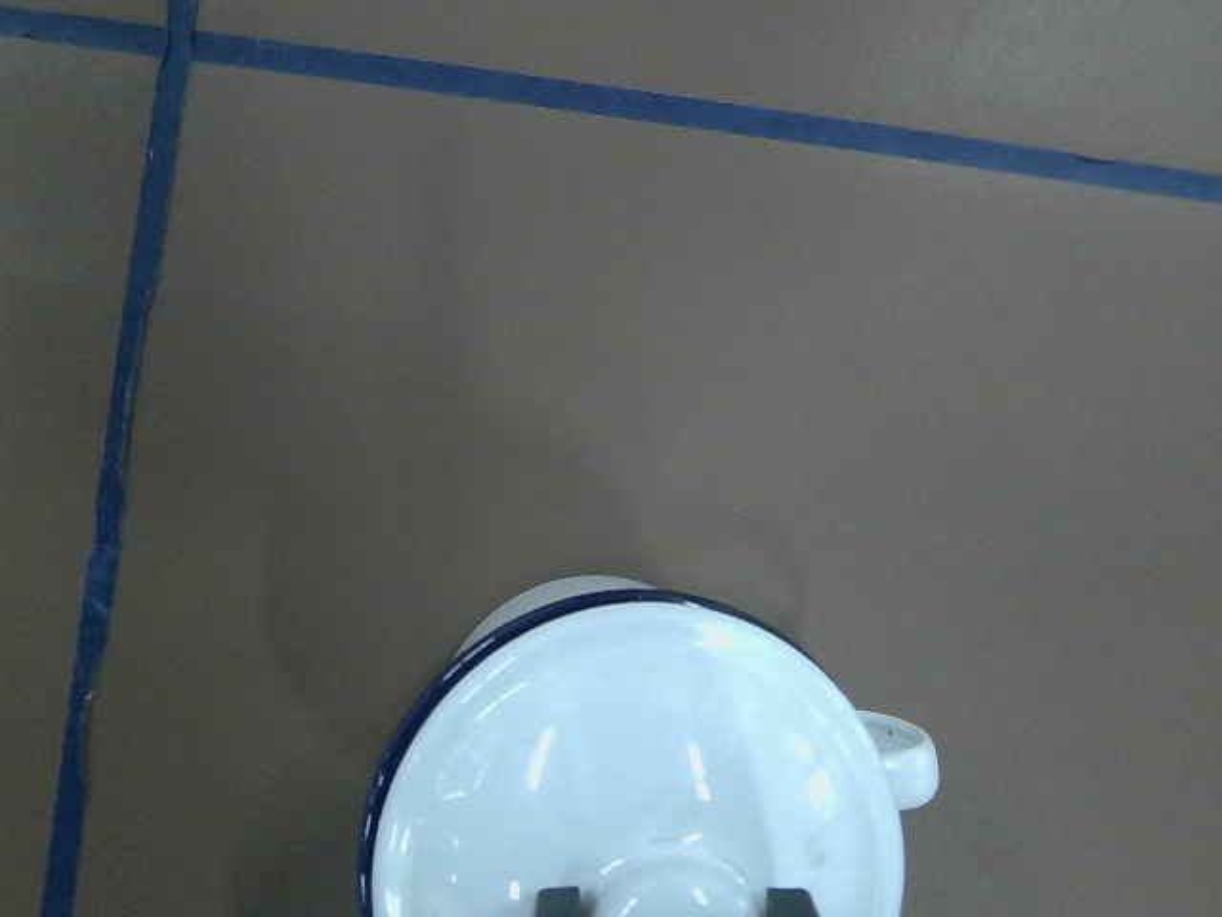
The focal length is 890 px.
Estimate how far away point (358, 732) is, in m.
0.279
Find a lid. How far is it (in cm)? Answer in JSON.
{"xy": [650, 763], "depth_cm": 18.0}
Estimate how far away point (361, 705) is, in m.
0.279
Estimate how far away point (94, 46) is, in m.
0.280
